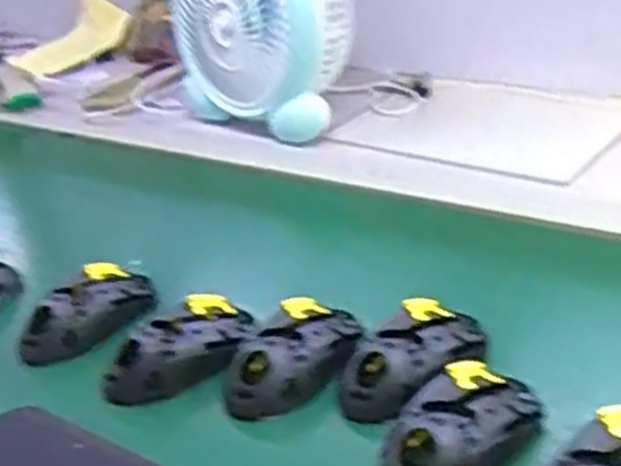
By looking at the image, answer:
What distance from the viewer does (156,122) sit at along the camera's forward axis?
3.818 feet

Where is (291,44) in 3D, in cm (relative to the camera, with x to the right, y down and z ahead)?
(-1.9, -19.7, 93.9)

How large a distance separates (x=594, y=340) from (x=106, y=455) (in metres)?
0.45

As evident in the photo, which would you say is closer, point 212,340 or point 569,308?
point 212,340

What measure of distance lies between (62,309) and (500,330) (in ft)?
1.36

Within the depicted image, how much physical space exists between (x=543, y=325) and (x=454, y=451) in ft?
1.18

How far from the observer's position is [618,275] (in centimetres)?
76.9

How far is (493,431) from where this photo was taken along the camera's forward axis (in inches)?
19.96

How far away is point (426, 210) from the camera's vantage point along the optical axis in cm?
89.4

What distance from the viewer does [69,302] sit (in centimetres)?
71.6

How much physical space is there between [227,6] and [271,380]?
1.781 ft

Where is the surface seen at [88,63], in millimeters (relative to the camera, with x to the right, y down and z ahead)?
(-338, -259, 1405)

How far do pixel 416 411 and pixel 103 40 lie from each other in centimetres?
104.7

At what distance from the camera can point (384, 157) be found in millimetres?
949

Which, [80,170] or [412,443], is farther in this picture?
[80,170]

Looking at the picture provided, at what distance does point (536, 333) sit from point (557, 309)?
0.03m

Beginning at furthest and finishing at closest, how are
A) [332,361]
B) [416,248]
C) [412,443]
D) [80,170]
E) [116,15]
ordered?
1. [116,15]
2. [80,170]
3. [416,248]
4. [332,361]
5. [412,443]

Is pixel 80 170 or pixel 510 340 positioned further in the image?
pixel 80 170

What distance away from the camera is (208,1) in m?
1.02

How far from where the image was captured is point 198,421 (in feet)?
2.09

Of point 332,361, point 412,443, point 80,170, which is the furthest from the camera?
point 80,170

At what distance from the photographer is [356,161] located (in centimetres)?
96.2

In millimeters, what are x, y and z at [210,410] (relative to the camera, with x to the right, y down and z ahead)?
(-70, 125, 630)
